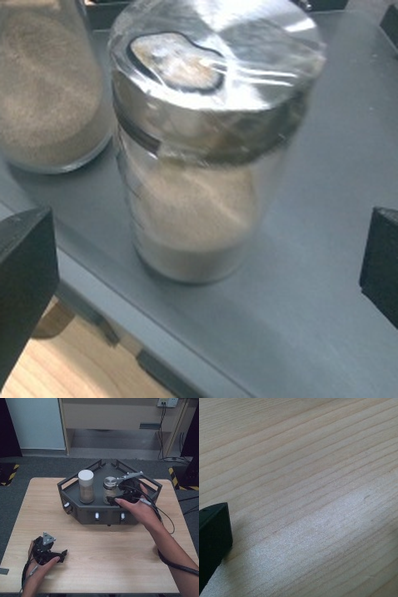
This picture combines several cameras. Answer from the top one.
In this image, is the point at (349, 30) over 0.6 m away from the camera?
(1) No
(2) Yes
(1) No
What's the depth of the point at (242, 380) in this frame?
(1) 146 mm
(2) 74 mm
(1) 146 mm
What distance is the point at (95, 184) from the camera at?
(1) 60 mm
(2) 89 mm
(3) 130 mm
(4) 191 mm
(4) 191 mm
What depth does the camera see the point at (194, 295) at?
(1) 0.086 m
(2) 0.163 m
(2) 0.163 m
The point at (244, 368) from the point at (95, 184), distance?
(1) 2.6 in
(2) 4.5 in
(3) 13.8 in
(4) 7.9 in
(2) 4.5 in
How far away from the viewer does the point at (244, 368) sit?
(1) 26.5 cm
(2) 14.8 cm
(2) 14.8 cm
